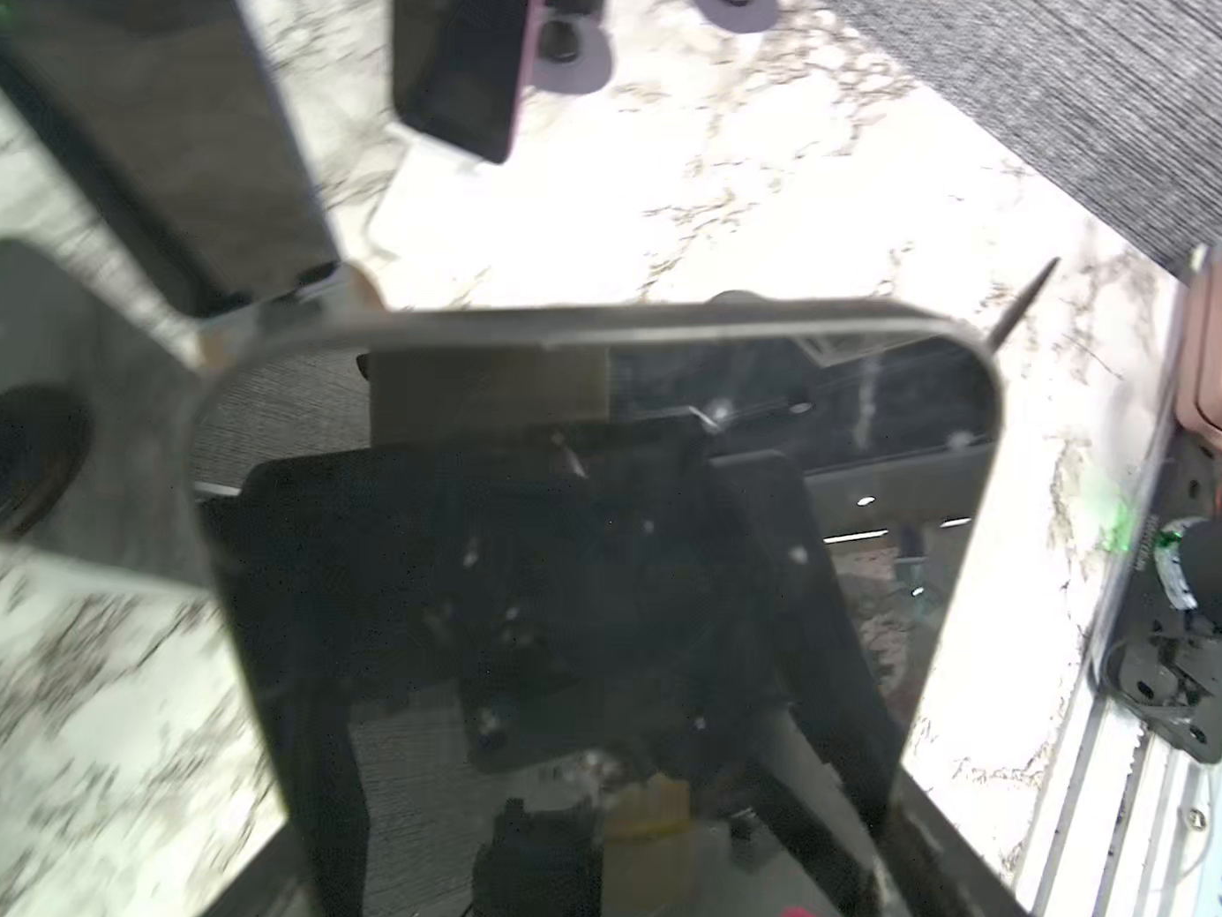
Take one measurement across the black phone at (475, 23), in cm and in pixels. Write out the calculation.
Actual size ≈ 7.3 cm
Endpoints: (393, 23), (535, 24)
Size in the image = √((535 - 393)² + (24 - 23)²) = 142 px
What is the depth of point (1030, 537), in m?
0.37
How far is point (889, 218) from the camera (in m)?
0.44
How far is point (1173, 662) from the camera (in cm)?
34.7
